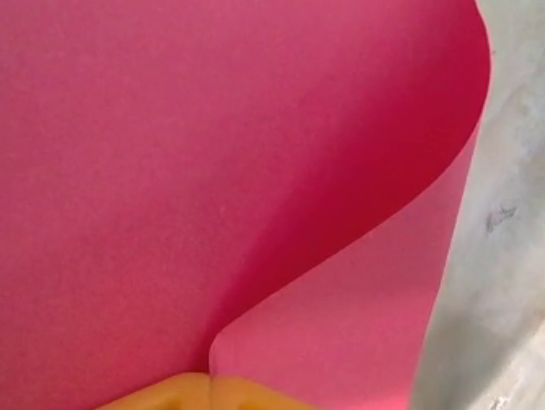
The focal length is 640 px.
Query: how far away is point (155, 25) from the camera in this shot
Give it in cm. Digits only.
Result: 6.8
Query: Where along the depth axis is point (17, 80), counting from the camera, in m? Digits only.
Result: 0.058
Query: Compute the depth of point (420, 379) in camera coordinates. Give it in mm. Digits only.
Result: 153
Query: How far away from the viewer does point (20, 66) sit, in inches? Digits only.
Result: 2.3
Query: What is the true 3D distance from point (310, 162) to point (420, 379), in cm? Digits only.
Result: 8.0
